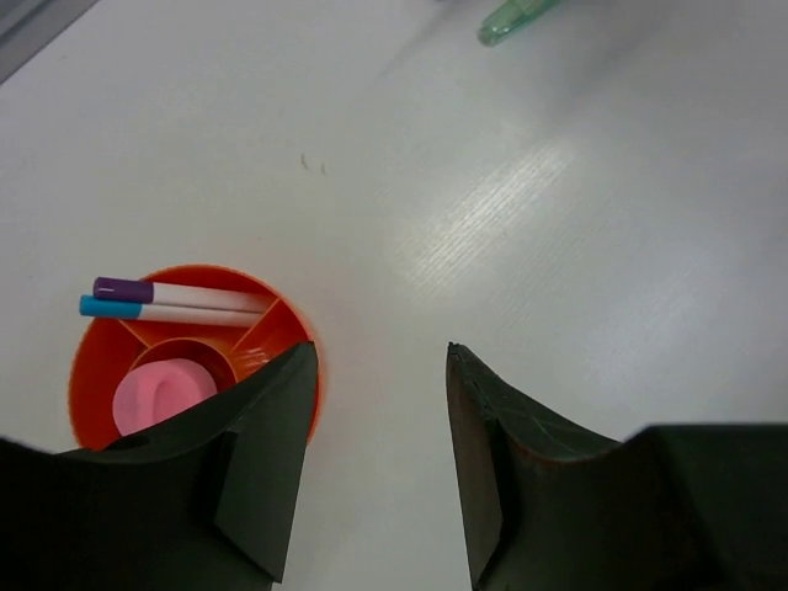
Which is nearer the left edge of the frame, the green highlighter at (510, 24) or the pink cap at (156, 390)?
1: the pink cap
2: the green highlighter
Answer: 1
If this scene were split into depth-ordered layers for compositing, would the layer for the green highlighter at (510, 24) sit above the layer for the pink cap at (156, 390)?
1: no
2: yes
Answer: 1
